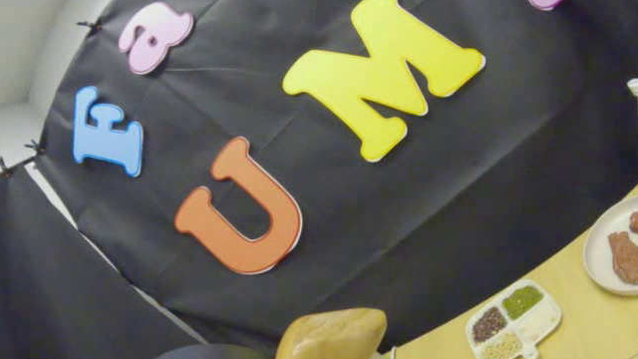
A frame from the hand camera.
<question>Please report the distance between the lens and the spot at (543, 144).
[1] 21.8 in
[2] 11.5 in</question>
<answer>1</answer>
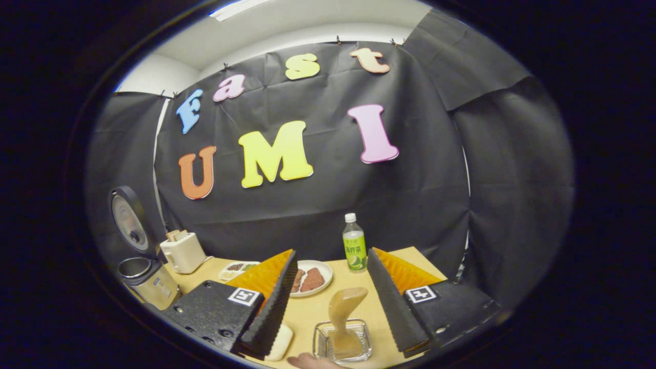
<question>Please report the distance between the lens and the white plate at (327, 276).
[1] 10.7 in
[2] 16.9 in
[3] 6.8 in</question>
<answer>2</answer>
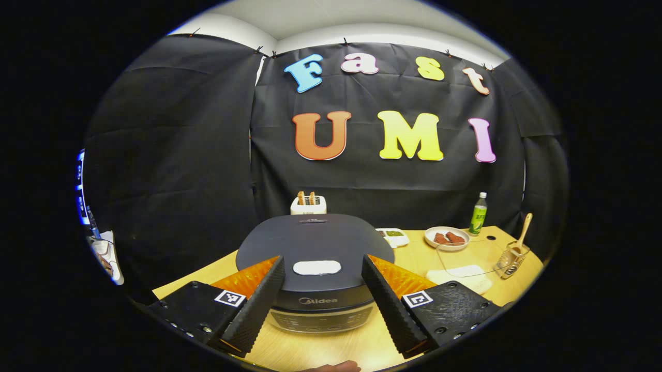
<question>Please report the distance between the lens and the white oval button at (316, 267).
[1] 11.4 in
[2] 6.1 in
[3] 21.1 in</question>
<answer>2</answer>
